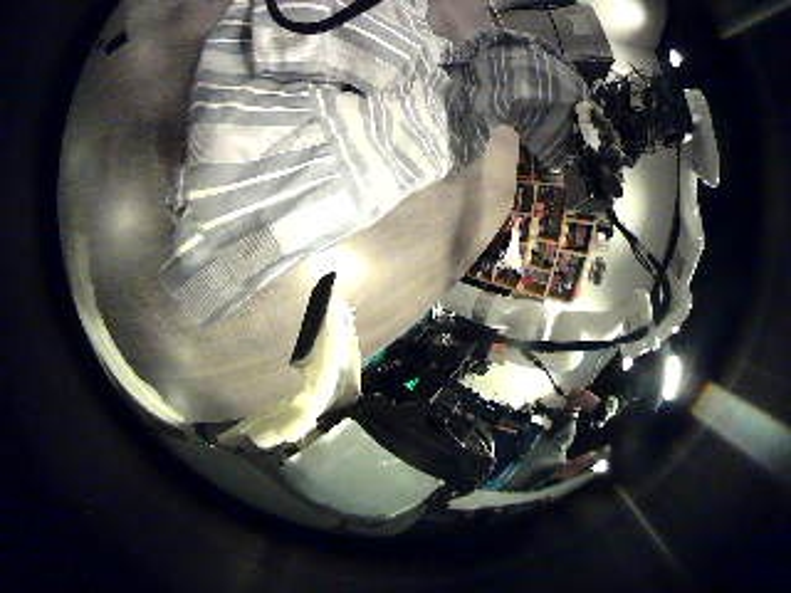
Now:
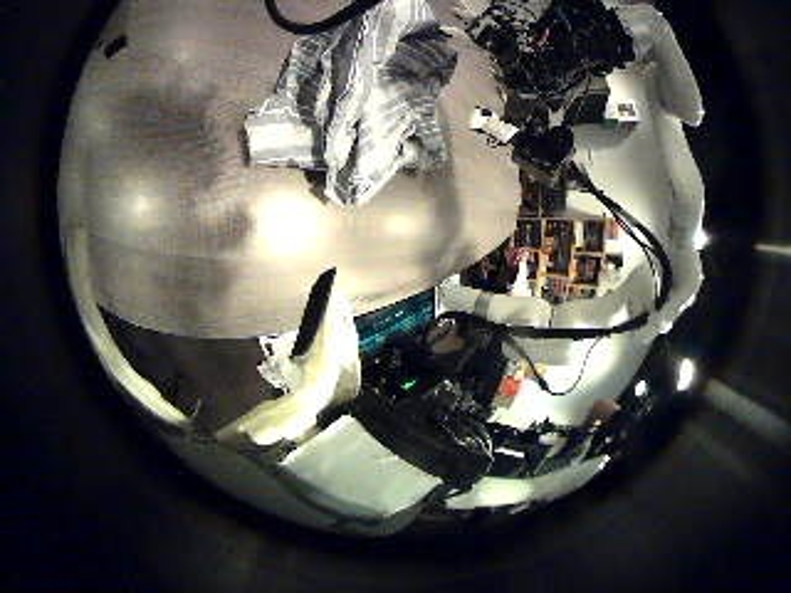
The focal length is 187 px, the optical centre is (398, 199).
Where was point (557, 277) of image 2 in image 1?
[547, 242]
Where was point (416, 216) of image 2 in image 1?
[412, 249]
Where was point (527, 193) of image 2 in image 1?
[521, 159]
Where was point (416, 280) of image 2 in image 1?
[415, 311]
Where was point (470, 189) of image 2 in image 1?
[474, 185]
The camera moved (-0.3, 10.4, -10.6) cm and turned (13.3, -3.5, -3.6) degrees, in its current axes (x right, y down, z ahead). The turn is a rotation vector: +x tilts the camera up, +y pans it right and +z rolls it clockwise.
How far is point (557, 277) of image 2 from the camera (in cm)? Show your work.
In image 1: (547, 242)
Lens distortion: too large to triangulate
Depth by eye ≈ 165.3 cm
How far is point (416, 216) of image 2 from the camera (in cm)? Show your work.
In image 1: (412, 249)
Lens distortion: small
Corrected for the turn = (412, 249) rotated by (-13.3, 3.5, 3.6) degrees = (421, 301)
Parallax in y = 301 - 216 = 85 px
Pixels from centre = 301 - 199 = 102 px
Depth = (focal length × move down - pixels from centre × move ahead) / parallax = (187 × 10.4 - 102 × (-10.6)) / 85 = (1944.8 - (-1081.2)) / 85 = 3026 / 85 = 35.6 cm
